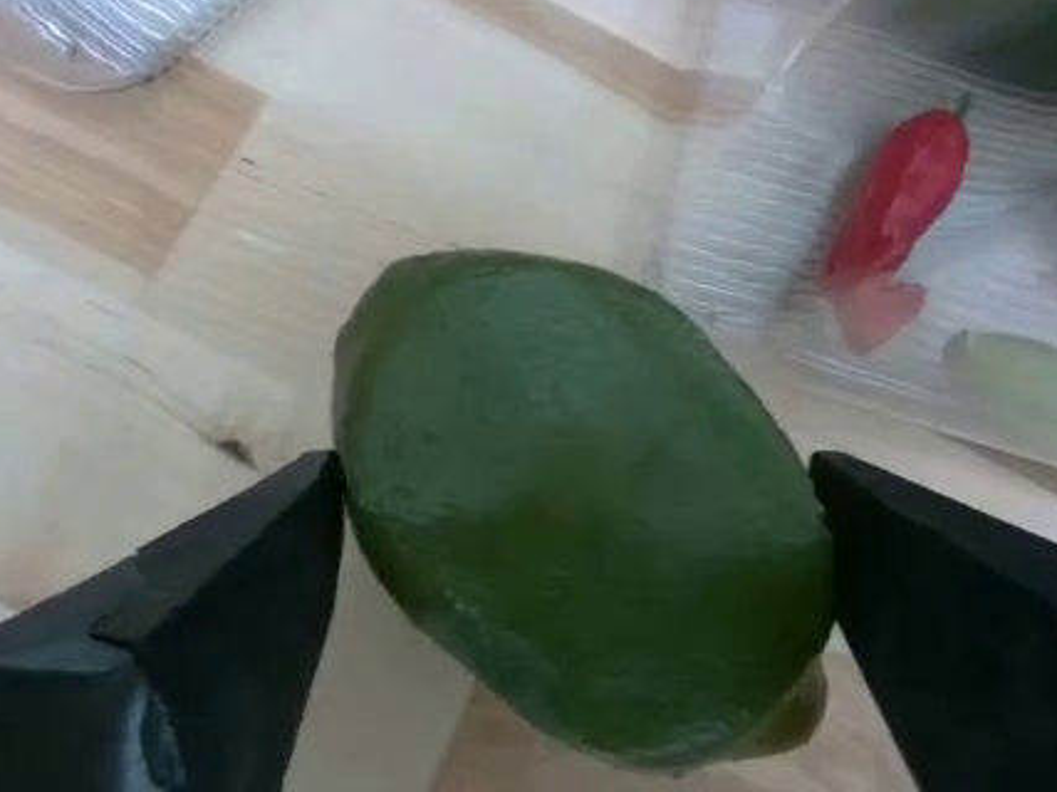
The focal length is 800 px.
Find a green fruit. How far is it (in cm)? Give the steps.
Position in the image: (590, 523)
Endpoints: (451, 649), (731, 369)
Size in pixels = √((731 − 451)² + (649 − 369)²) = 396 px
Physical size ≈ 4.7 cm
Depth = focal length × physical size ÷ size in pixels = 800 × 4.7 ÷ 396 = 9.5 cm
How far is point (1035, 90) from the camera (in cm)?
16.7
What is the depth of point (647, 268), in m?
0.145
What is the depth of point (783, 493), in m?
0.094
